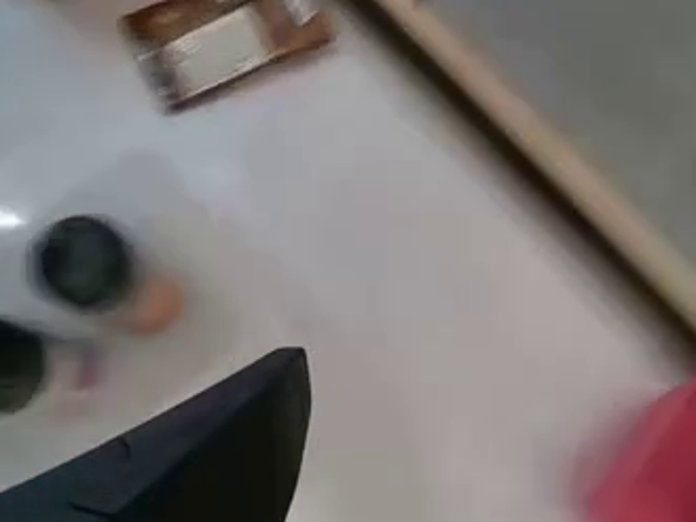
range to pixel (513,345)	45 cm
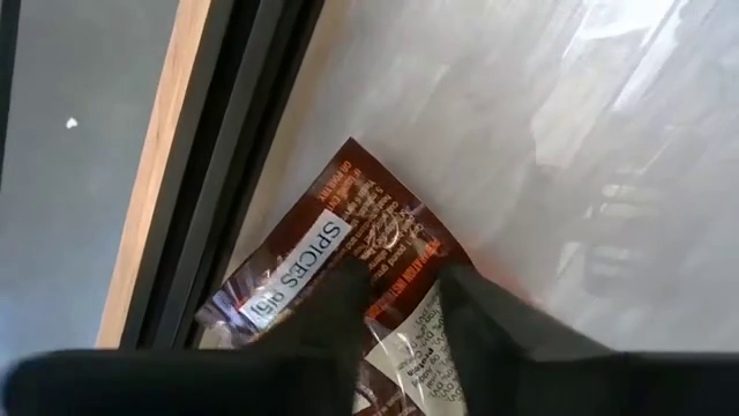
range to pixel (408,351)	10 cm
